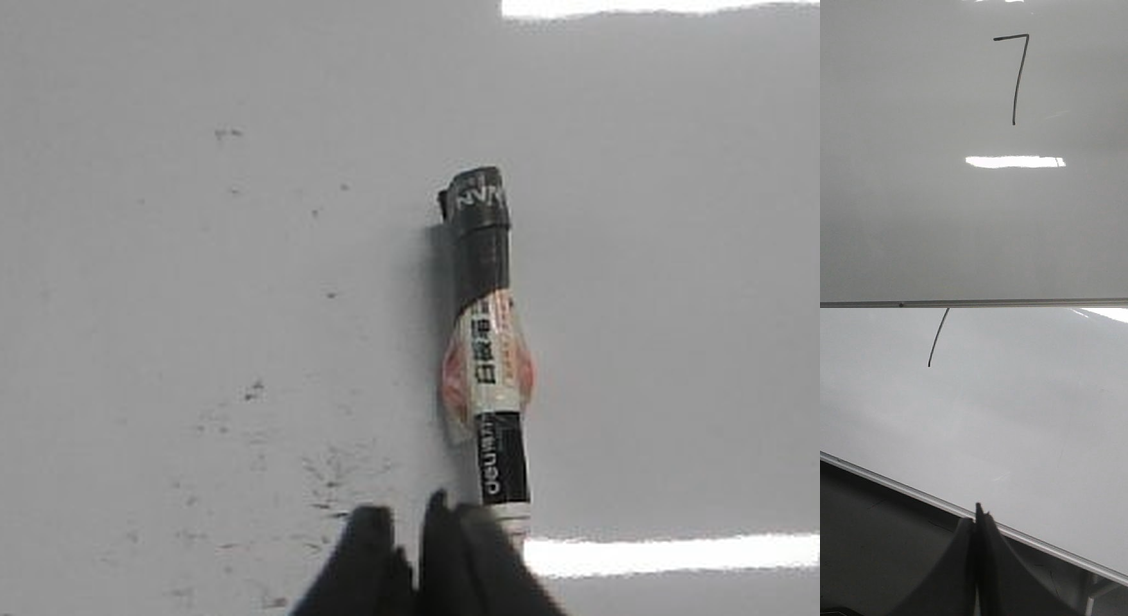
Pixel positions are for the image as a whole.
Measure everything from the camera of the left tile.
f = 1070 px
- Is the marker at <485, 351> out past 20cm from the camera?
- yes
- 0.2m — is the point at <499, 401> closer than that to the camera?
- no
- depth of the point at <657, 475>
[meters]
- 0.34m
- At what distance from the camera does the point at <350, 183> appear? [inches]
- 15in
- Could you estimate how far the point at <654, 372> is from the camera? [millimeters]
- 354mm
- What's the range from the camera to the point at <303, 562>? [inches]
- 13in
